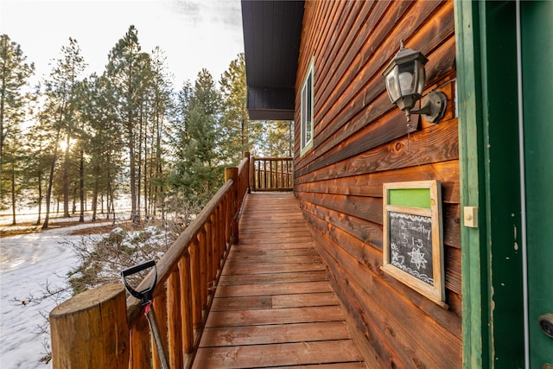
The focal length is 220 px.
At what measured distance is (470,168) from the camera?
0.73 meters

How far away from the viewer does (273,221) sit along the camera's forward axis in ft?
13.4

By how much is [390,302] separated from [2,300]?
439 inches

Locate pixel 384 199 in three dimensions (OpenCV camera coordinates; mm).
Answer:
(627, 85, 1272)

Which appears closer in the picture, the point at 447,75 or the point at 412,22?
the point at 447,75

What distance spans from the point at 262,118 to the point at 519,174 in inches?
274

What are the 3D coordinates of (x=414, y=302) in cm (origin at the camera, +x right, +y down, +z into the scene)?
(67, 57, 107)

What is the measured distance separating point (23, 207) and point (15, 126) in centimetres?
787

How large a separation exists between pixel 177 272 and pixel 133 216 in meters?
11.0

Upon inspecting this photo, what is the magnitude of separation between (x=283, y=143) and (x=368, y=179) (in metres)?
15.5

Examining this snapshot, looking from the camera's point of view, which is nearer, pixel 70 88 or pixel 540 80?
pixel 540 80

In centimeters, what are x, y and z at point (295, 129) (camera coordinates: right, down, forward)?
(51, -150, 599)

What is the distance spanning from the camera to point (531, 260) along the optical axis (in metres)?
0.64

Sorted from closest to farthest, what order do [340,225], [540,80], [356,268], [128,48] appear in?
1. [540,80]
2. [356,268]
3. [340,225]
4. [128,48]

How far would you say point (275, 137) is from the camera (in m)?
16.2

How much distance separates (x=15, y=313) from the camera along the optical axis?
6.29 meters

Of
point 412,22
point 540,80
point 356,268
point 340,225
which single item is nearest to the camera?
point 540,80

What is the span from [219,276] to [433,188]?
2.31 metres

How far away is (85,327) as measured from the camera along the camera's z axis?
621 millimetres

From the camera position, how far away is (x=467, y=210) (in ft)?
2.40

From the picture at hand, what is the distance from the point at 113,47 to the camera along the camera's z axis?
13.8 meters

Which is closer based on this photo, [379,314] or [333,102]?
[379,314]

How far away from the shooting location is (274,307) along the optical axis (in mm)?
2145
